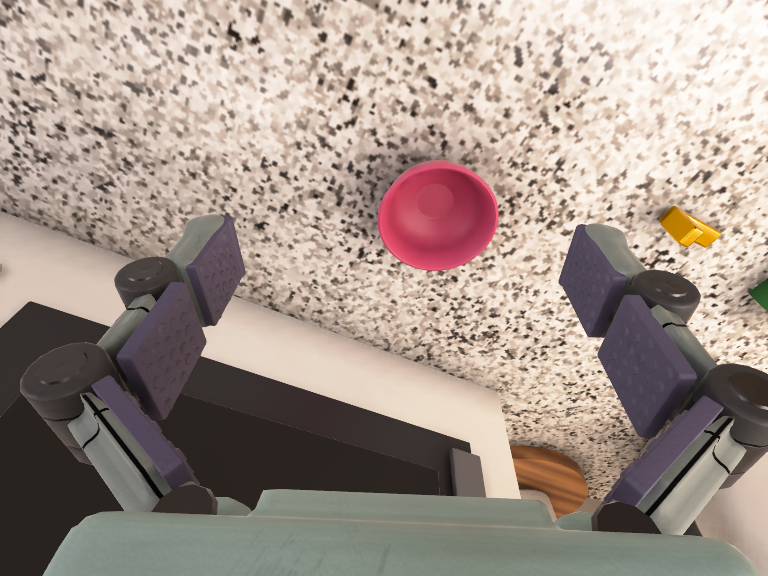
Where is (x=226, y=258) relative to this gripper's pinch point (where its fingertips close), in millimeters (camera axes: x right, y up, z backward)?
(-54, -4, 10)

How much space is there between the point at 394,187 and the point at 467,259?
0.081 m

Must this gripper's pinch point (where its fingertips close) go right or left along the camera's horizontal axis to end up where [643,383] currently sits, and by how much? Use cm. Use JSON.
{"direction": "right", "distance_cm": 5.3}

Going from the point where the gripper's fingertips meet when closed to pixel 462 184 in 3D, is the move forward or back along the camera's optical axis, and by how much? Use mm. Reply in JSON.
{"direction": "forward", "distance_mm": 177}

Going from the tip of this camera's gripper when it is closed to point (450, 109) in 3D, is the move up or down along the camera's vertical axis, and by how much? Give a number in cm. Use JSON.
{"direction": "up", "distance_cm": 11.1}

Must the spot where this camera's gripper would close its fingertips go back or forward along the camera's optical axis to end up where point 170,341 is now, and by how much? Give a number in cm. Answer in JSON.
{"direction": "back", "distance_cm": 4.0}

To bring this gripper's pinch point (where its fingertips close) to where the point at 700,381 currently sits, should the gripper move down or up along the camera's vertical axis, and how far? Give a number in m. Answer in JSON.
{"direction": "down", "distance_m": 0.032}

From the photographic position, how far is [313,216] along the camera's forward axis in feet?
1.150

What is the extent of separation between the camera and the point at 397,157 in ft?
1.041

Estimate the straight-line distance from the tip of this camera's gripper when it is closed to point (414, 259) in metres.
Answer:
0.191

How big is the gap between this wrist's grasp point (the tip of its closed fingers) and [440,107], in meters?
0.194

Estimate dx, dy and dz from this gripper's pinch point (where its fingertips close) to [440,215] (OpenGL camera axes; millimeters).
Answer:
(39, 45, -199)

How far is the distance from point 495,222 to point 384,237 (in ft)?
0.263

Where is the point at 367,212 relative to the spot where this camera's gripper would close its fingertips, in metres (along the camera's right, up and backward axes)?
(-0.019, 0.048, -0.207)

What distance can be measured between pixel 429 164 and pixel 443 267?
8.2 centimetres

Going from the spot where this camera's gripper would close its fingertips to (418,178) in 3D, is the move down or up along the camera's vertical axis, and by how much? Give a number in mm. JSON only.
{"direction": "up", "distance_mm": 68}

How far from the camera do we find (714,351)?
0.429 meters

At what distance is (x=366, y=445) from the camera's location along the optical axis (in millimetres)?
350

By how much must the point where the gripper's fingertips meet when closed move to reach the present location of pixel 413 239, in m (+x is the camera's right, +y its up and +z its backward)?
(0.018, 0.026, -0.201)

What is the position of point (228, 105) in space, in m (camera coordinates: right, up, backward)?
(-0.109, 0.128, -0.299)
